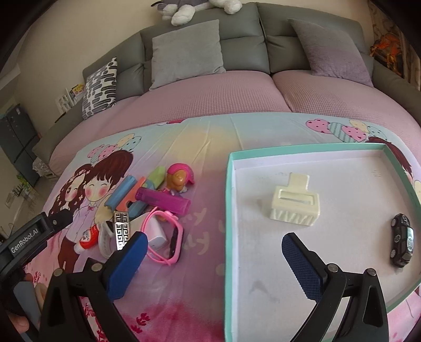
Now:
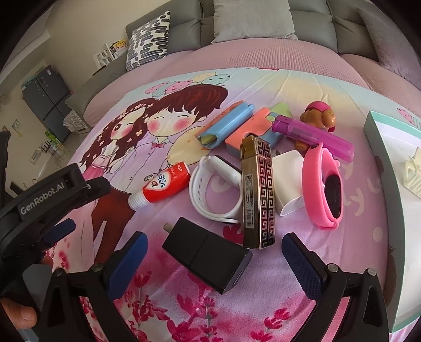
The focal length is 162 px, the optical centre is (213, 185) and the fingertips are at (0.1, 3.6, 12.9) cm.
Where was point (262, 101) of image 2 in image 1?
[151, 165]
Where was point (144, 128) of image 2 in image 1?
[83, 193]
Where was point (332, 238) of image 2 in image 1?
[175, 271]
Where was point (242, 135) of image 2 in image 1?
[124, 203]
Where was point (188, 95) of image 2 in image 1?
[109, 163]
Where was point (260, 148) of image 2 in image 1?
[117, 218]
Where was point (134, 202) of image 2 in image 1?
[76, 249]
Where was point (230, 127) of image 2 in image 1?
[118, 198]
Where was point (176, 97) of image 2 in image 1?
[103, 165]
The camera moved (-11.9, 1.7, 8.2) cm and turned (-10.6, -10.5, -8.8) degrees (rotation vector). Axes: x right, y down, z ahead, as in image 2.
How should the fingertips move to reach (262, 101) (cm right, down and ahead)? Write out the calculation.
Same point in image 1: (151, 165)
Lens distortion: too large to triangulate
Estimated depth: about 20.0 cm
Right of the camera: about 7.0 cm
Down from the camera: about -12.0 cm
Offset = (right, down, depth) - fingertips = (7.0, -12.0, 20.0) - (0.1, 3.6, 12.9) = (6.9, -15.6, 7.1) cm
Between the fingers? no
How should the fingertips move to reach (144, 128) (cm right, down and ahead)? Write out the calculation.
Same point in image 1: (83, 193)
Lens distortion: too large to triangulate
Estimated depth: about 24.3 cm
Right of the camera: about -11.7 cm
Down from the camera: about -9.7 cm
Offset = (right, down, depth) - fingertips = (-11.7, -9.7, 24.3) - (0.1, 3.6, 12.9) = (-11.8, -13.3, 11.4) cm
Between the fingers? no
